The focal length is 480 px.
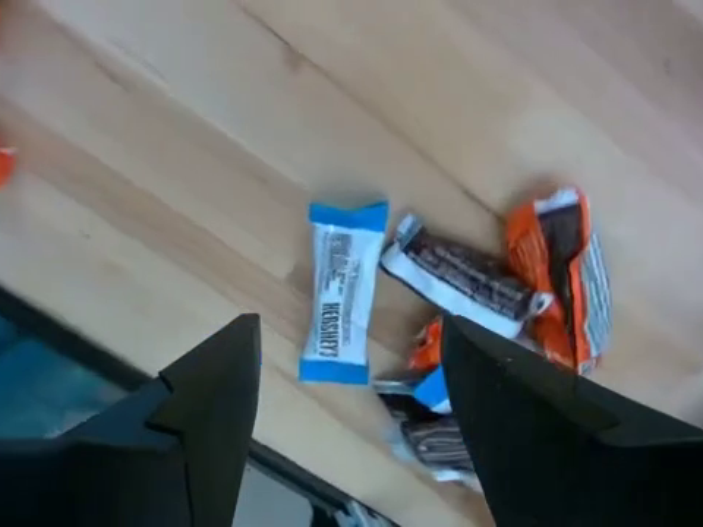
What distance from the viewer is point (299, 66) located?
7.38 inches

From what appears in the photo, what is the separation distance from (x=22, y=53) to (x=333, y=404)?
222mm

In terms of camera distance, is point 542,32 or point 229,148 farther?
point 229,148

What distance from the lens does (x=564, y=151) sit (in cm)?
19.6

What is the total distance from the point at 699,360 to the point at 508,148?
5.58 inches

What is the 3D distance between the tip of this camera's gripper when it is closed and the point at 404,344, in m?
0.134

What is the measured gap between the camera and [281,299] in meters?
0.234

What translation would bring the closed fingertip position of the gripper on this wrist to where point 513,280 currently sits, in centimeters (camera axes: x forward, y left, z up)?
(9.8, -6.5, 1.1)

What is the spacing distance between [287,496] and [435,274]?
0.174 m

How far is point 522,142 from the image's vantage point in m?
0.195

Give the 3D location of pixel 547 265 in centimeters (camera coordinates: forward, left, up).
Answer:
(20.2, -8.0, -0.1)

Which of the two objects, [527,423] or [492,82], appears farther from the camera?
[492,82]

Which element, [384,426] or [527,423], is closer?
[527,423]

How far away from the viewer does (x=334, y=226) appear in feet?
0.664

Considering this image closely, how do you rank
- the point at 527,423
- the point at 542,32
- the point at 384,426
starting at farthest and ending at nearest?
the point at 384,426 → the point at 542,32 → the point at 527,423

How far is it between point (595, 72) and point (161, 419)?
0.628 ft

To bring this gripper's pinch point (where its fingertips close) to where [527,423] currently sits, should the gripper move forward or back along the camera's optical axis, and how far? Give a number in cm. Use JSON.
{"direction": "back", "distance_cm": 3.7}

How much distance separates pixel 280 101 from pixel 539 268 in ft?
0.417

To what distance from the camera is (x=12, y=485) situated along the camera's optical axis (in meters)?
0.034

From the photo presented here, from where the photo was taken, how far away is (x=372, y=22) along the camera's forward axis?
0.179m

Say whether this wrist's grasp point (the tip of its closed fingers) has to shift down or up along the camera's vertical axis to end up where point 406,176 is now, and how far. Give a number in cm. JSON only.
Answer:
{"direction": "up", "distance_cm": 5.5}

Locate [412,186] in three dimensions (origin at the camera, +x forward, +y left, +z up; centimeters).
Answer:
(20.6, -2.5, 3.3)

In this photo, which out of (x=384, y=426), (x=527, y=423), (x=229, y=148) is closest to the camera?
(x=527, y=423)

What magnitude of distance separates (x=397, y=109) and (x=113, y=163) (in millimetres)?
129

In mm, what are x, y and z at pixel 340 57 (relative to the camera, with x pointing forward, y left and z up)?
(185, 5, 80)

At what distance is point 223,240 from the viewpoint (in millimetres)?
223

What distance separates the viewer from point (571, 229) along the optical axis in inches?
7.72
